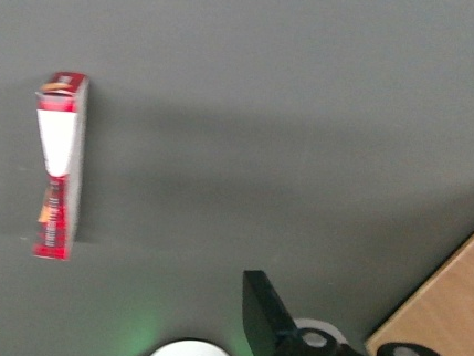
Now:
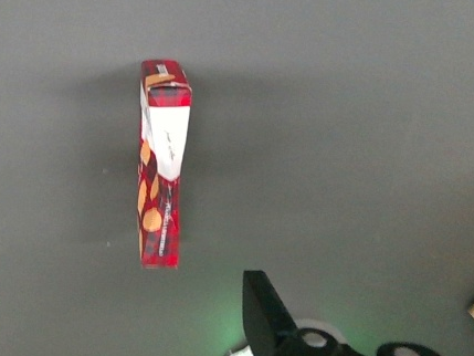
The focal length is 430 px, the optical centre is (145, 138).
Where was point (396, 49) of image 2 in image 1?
[286, 83]
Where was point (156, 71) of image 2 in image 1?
[56, 80]
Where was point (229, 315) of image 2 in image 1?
[135, 321]
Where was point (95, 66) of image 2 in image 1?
[15, 73]
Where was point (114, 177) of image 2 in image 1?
[30, 175]
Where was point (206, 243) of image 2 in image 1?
[113, 248]
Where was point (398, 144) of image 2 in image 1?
[292, 172]
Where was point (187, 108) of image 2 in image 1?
[72, 114]
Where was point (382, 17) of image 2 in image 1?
[273, 53]
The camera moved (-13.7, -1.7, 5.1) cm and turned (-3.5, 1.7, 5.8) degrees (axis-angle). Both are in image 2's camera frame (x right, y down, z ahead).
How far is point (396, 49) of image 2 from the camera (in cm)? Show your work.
In image 1: (286, 83)
Lens distortion: small
Corrected for the turn = (286, 83) rotated by (3.5, -1.7, -5.8) degrees = (266, 43)
Parallax in x = 266 - 396 = -130 px
Pixels from centre = 266 - 145 = 121 px
Depth = (focal length * move right - pixels from centre * move ahead) / parallax = (430 * (-13.7) - 121 * 5.1) / (-130) = (-5891 - 617.1) / (-130) = -6508.1 / (-130) = 50.1 cm
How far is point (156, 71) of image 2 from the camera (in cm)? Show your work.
In image 1: (56, 80)
Lens distortion: small
Corrected for the turn = (56, 80) rotated by (3.5, -1.7, -5.8) degrees = (35, 63)
Parallax in x = 35 - 156 = -121 px
Pixels from centre = 35 - 145 = -110 px
Depth = (focal length * move right - pixels from centre * move ahead) / parallax = (430 * (-13.7) - (-110) * 5.1) / (-121) = (-5891 - (-561)) / (-121) = -5330 / (-121) = 44.0 cm
